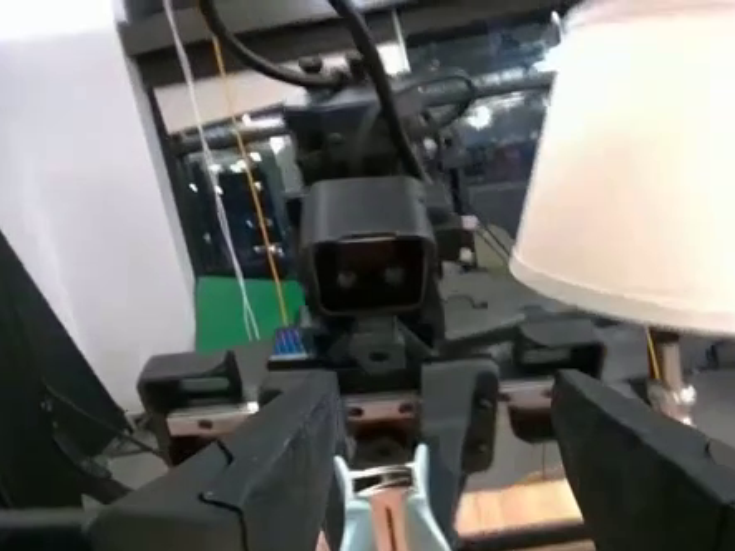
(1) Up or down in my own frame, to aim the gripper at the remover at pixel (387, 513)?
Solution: Down
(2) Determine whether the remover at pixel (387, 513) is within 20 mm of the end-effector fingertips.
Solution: Nope
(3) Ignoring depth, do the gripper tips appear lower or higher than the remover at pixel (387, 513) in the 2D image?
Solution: Higher
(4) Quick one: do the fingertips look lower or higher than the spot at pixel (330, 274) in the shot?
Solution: Lower
